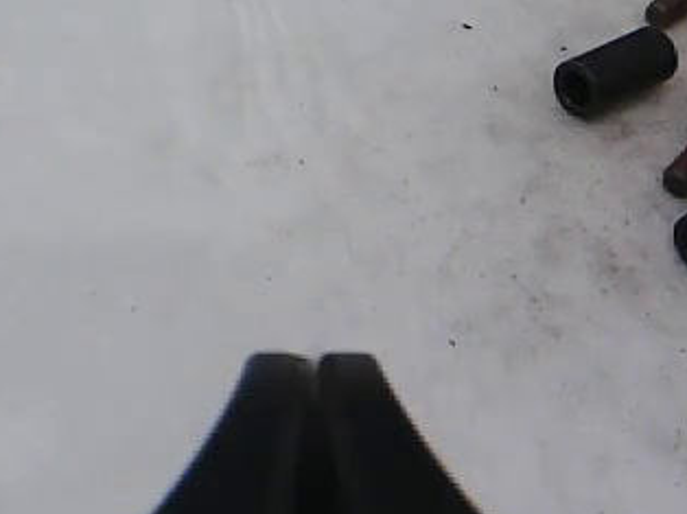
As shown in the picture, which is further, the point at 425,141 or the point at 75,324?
the point at 425,141

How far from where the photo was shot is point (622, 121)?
0.320 meters

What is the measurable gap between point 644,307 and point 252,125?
0.114 m

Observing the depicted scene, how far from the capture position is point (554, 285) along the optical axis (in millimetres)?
279

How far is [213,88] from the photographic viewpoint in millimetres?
308

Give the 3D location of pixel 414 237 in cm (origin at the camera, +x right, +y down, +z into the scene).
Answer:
(1.8, -0.5, 28.3)

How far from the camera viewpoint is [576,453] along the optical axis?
0.824 ft

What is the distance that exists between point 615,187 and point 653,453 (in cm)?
8.1

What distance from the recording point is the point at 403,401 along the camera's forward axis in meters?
0.253

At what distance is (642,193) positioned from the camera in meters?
0.303

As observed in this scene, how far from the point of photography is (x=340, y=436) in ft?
0.320

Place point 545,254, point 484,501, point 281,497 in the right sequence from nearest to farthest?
point 281,497, point 484,501, point 545,254

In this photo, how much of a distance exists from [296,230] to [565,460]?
8.5 cm

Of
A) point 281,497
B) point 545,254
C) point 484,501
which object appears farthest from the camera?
point 545,254

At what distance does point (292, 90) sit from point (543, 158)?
0.074 meters

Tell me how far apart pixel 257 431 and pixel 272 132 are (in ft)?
0.687

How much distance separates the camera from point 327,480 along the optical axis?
0.324ft

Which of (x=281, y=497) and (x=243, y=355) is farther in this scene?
(x=243, y=355)

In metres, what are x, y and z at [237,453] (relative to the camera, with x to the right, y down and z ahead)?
(-0.009, 0.016, 0.094)

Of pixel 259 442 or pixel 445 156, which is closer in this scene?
pixel 259 442

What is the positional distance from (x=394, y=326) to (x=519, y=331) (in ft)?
0.101

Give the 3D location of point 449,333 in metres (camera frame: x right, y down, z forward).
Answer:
(0.025, 0.018, 0.266)

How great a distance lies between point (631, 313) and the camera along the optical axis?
277mm
